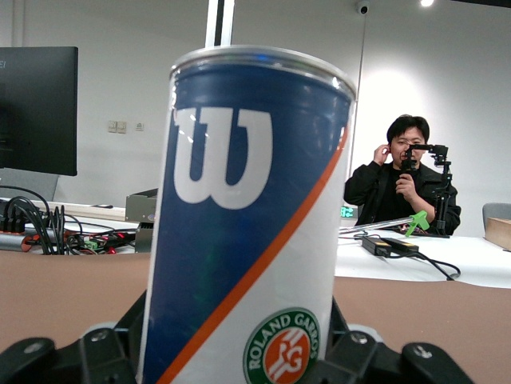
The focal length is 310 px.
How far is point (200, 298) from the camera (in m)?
0.093
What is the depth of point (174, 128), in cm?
10.0
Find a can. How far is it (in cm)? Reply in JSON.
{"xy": [238, 306], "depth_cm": 9.2}
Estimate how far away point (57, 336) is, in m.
0.304
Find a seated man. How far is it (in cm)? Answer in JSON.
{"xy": [391, 194], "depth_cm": 142.6}
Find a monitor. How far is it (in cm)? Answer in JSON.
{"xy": [37, 75], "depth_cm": 76.6}
